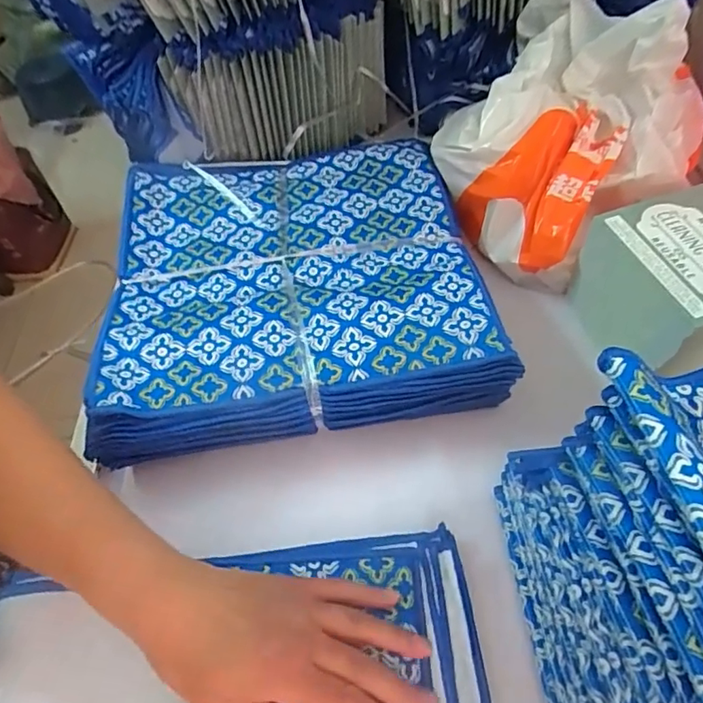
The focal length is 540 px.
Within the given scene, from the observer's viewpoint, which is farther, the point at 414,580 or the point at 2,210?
the point at 2,210

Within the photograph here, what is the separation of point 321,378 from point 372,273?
110 millimetres

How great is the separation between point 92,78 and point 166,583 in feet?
1.570

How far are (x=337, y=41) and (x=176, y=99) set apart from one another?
164 millimetres

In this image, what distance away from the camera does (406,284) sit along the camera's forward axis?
0.429 meters

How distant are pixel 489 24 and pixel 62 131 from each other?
6.548 feet

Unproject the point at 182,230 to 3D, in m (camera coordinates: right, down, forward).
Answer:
(-0.154, -0.110, 0.511)

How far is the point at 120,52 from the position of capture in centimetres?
55.7

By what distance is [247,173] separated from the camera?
1.797 feet

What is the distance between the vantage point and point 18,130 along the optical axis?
6.810ft

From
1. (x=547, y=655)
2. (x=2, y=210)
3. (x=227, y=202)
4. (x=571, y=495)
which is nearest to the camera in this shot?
(x=571, y=495)

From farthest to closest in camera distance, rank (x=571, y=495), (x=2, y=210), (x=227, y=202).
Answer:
(x=2, y=210), (x=227, y=202), (x=571, y=495)

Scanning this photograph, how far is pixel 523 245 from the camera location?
0.453 meters

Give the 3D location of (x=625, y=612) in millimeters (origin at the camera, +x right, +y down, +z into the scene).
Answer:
(125, 119, 239)

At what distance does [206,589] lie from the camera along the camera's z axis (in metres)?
0.305

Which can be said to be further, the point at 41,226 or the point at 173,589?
the point at 41,226

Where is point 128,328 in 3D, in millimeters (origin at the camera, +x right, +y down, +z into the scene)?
(-169, -17, 425)

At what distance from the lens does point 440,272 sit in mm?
433

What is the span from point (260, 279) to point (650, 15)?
354 mm

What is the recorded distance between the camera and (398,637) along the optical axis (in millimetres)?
318

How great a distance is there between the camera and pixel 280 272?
0.461 meters

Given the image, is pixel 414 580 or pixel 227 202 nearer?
pixel 414 580

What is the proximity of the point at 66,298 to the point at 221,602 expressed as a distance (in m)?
1.574
